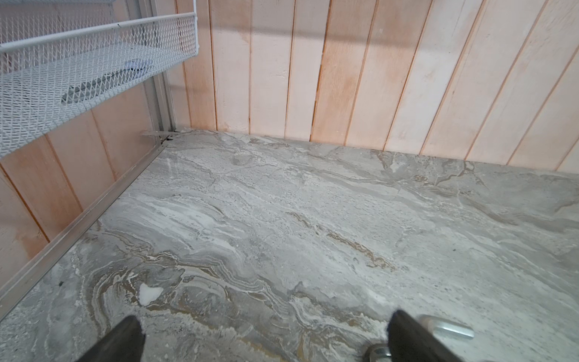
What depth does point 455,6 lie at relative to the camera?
1.253ft

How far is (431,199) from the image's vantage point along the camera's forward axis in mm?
357

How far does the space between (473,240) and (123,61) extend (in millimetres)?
411

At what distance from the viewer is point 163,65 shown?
0.925 feet

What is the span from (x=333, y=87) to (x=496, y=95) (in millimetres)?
255

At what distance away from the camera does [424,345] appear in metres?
0.078

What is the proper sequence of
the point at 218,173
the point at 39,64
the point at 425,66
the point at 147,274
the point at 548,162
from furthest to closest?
the point at 548,162, the point at 425,66, the point at 218,173, the point at 147,274, the point at 39,64

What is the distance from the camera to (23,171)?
243 millimetres

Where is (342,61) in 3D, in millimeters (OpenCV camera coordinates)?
(84, -182, 424)

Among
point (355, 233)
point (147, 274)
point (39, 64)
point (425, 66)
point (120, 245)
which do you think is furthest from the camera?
point (425, 66)

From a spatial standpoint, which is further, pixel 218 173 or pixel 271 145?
pixel 271 145

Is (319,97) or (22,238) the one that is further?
(319,97)

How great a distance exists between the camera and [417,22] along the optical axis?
394 millimetres

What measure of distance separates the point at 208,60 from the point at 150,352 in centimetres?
41.1

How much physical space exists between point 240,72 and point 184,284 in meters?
0.347

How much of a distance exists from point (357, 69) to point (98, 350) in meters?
0.452

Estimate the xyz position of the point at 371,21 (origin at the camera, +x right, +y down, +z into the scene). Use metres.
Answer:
(0.121, -0.224, 0.396)

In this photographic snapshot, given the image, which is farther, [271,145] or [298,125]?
[298,125]

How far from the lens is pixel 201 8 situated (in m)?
0.394

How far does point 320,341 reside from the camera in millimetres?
198

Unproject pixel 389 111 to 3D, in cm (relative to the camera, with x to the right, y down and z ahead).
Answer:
(17.1, -11.2, 46.0)

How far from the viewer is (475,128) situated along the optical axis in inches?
18.33

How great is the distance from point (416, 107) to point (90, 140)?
512 millimetres
